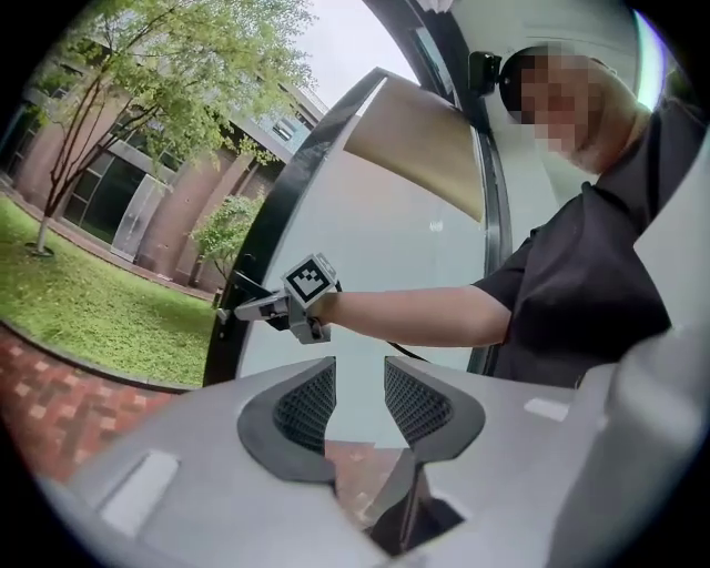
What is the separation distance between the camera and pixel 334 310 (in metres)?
0.277

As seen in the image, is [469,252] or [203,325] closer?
[469,252]

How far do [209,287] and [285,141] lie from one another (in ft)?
23.102

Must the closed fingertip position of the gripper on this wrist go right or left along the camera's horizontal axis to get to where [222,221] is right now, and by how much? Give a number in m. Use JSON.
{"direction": "left", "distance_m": 2.271}

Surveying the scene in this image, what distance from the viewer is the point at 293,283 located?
255mm

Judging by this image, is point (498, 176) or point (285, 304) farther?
point (498, 176)

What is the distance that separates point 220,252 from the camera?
2.231m

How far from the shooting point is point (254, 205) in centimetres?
276.3

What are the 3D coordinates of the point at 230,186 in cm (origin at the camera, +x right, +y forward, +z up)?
(-427.8, 441.9, 317.9)

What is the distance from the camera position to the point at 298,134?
6391mm

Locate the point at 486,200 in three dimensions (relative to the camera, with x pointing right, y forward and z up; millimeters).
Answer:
(612, 629, 381)

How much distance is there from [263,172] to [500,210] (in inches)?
292.00

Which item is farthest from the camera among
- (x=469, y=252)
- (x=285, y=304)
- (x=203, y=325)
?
(x=203, y=325)

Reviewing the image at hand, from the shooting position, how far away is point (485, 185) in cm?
64.3

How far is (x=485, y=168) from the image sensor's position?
26.00 inches

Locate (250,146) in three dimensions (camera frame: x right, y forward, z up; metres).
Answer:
(-2.107, 2.442, 2.650)

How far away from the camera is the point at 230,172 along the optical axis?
4396 mm

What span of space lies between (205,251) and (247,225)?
0.805m

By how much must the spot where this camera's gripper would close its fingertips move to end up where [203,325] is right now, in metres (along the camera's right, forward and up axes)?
(-2.624, 2.107, -0.716)

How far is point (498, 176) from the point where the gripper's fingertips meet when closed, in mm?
1061

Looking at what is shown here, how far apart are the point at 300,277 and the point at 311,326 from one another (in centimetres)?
9.3

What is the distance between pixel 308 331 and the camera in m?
0.289

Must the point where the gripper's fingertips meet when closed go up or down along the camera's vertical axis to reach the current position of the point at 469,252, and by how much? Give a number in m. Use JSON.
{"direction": "up", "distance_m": 0.173}

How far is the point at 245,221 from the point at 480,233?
3151mm

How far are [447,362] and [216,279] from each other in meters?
6.209

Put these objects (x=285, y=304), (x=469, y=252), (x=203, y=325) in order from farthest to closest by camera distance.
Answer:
(x=203, y=325), (x=469, y=252), (x=285, y=304)

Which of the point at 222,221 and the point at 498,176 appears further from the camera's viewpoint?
the point at 222,221
